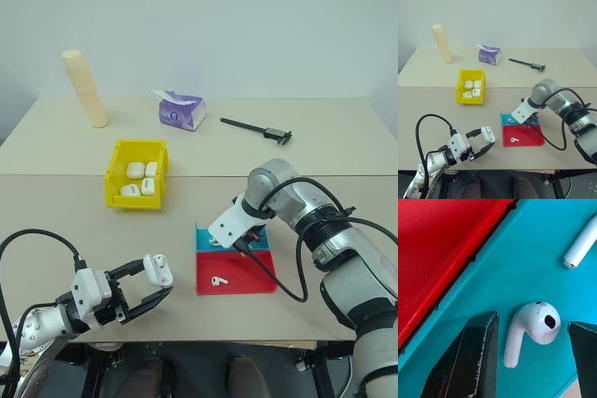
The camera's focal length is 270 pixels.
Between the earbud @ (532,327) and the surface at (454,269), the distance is 4 centimetres.
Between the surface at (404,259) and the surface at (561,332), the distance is 7 centimetres.
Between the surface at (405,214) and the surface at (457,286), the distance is 4 centimetres.
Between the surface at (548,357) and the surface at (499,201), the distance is 7 centimetres.
